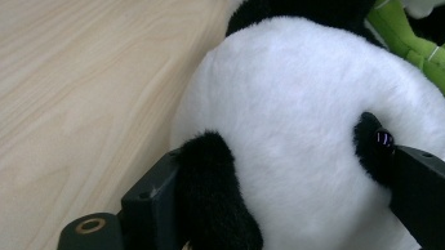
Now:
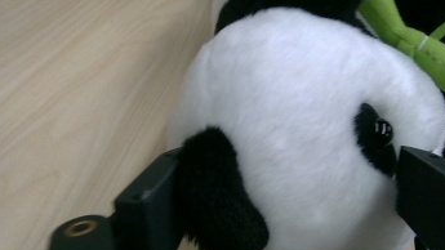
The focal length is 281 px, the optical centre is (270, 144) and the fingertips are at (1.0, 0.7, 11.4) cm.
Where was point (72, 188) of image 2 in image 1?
[83, 185]
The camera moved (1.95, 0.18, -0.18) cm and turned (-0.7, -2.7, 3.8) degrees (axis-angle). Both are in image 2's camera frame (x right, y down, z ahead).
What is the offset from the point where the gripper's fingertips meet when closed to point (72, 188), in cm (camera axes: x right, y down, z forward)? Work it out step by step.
Same point in image 1: (83, 185)
Lens distortion: small
Without the rotation = (83, 185) rotated by (0.7, 2.7, -3.8) degrees = (105, 192)
Disparity in x = 105 - 72 = 33 px
Pixels from centre = 105 - 270 = -165 px
Depth = (focal length · move right - pixels from centre · move ahead) / disparity = (281 · 1.95 - (-165) · (-0.18)) / 33 = (547.95 - 29.7) / 33 = 518.25 / 33 = 15.7 cm
Right of the camera = (x - centre x) · depth / focal length = (72 - 270) · 15.7 / 281 = -11.1 cm
Down from the camera = (y - centre y) · depth / focal length = (188 - 144) · 15.7 / 281 = 2.5 cm
From the fingertips = (right, down, depth) - fingertips = (-11.1, 2.5, 15.7) - (1.0, 0.7, 11.4) = (-12.1, 1.8, 4.3) cm
Would the fingertips close on that exact spot? no
